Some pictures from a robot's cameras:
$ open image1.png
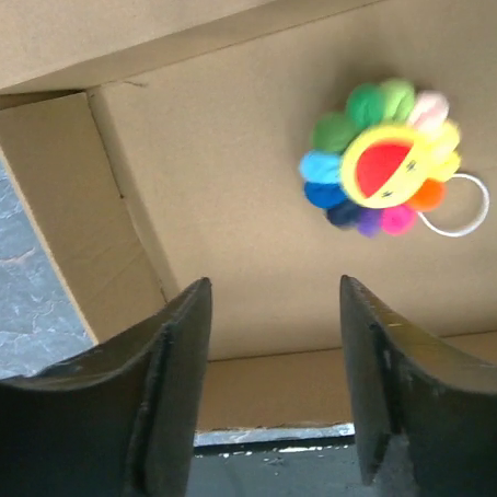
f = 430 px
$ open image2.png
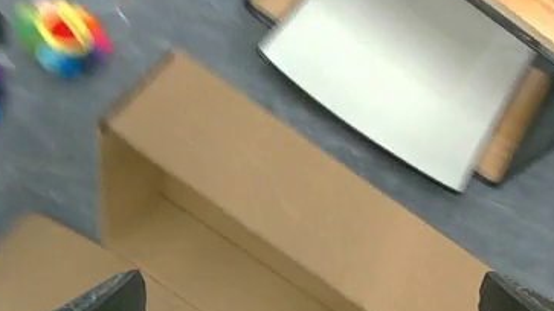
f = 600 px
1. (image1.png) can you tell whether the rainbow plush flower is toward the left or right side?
right
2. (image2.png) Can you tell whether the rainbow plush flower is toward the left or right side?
left
